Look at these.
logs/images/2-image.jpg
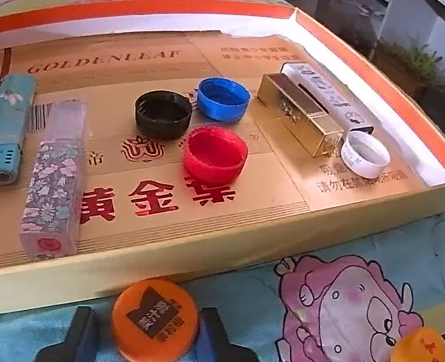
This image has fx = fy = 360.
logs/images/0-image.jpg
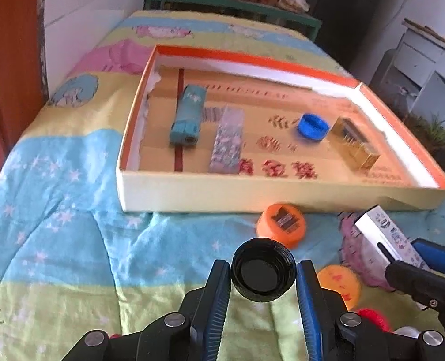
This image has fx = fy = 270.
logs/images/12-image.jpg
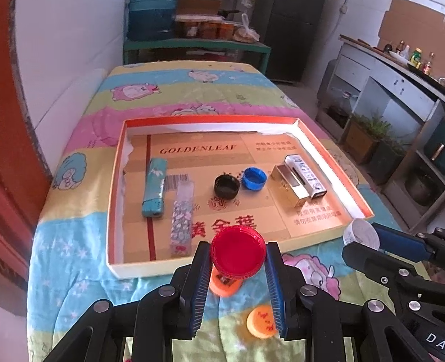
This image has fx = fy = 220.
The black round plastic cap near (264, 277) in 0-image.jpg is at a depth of 12 cm.
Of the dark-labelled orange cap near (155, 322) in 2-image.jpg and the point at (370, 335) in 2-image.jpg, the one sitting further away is the point at (370, 335) in 2-image.jpg.
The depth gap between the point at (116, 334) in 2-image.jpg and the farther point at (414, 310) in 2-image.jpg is 4 cm.
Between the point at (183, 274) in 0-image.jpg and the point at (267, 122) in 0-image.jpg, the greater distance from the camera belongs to the point at (267, 122) in 0-image.jpg.
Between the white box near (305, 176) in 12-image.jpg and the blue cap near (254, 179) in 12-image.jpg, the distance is 8 cm.
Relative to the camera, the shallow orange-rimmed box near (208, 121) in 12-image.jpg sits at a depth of 35 cm.
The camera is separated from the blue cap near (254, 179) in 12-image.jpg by 29 cm.
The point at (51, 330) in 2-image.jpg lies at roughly 11 cm from the camera.
